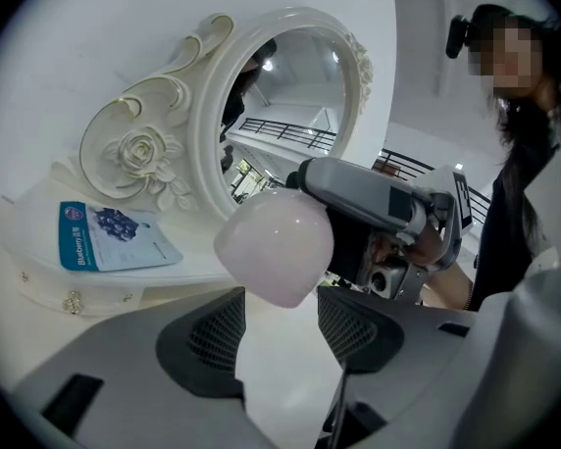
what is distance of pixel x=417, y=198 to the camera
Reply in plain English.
About 97 millimetres from the camera.

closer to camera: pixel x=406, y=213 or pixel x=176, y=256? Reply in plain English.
That would be pixel x=406, y=213.

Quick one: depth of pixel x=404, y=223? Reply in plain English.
Estimated at 95 millimetres.

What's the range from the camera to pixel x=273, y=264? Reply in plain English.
About 96 millimetres from the camera.

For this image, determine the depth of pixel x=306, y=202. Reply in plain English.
Estimated at 105 millimetres.

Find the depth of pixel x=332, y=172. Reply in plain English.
I'd say 98 millimetres.

